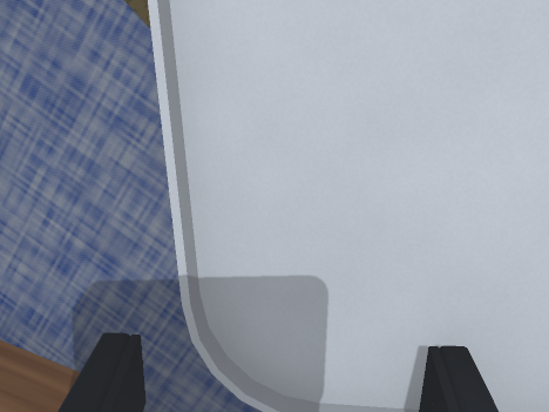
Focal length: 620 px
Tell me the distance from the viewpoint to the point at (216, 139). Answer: about 162 mm
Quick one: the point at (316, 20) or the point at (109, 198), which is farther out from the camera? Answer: the point at (109, 198)
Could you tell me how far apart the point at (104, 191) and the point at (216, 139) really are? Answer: about 39 mm
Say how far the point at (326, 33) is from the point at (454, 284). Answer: about 70 mm
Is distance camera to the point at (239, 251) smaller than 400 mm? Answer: yes
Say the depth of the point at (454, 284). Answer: about 158 mm
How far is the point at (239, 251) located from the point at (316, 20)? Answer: about 63 mm
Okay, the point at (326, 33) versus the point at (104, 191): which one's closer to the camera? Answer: the point at (326, 33)
